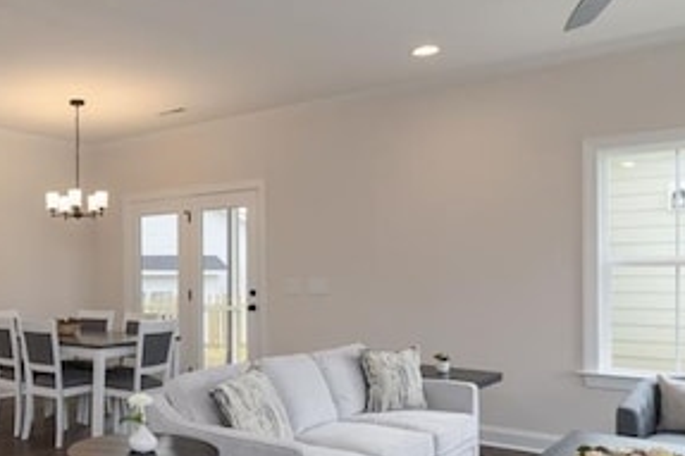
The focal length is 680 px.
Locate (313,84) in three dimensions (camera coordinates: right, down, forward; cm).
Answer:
(-29, -118, 590)

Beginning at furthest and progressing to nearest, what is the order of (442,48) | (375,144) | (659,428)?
1. (375,144)
2. (442,48)
3. (659,428)

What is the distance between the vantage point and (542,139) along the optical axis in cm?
557

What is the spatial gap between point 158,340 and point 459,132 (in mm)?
2902

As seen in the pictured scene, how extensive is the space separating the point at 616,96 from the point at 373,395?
2.73 metres

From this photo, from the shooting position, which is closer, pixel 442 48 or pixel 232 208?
pixel 442 48

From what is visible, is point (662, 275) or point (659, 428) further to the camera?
point (662, 275)

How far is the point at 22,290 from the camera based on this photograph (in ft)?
22.5

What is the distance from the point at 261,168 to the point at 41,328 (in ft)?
8.92

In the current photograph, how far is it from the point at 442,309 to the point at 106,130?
3.92 meters

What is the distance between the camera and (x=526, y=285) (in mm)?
5526

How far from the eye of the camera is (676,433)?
4.31 meters

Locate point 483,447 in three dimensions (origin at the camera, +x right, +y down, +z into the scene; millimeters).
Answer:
(1010, 1679, 5454)

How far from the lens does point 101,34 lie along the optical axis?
429 cm

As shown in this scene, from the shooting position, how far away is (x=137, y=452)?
98.1 inches

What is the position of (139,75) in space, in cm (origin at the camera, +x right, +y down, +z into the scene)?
(-160, -120, 523)

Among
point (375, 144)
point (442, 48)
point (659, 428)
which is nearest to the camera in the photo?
point (659, 428)

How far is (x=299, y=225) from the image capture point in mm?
6463

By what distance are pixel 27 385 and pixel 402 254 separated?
10.7 ft

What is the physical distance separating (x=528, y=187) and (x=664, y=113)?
3.03ft

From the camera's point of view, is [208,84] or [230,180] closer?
[208,84]

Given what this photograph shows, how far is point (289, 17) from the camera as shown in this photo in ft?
14.3

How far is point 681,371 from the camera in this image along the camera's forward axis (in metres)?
5.17
